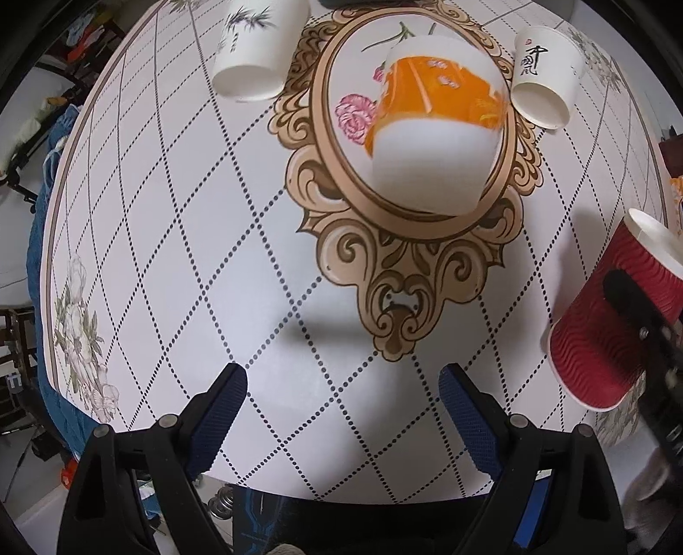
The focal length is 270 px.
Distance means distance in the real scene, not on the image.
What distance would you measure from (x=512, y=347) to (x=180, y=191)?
40.8 centimetres

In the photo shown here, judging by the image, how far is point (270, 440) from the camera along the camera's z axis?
0.25 metres

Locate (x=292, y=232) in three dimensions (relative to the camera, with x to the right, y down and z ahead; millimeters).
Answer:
(-46, -43, 248)

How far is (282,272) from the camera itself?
248 millimetres

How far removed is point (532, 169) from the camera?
0.774 feet

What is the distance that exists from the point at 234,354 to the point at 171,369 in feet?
0.30

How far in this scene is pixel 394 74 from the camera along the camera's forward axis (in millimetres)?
155

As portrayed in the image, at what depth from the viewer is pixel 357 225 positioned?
0.806ft

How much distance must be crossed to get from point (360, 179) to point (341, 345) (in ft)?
0.53

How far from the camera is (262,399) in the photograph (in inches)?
9.75

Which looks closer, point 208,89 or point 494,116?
point 494,116

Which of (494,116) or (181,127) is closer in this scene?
(494,116)

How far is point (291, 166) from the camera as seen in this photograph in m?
0.25

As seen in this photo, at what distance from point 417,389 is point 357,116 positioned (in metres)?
0.29

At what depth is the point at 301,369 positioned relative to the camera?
9.71 inches

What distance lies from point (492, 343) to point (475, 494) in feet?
0.75

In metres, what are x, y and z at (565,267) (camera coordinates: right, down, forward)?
(0.268, -0.016, 0.235)

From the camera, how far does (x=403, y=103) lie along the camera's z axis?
147 millimetres

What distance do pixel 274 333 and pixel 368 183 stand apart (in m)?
0.17

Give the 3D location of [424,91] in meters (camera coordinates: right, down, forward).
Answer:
(0.054, -0.124, 0.138)
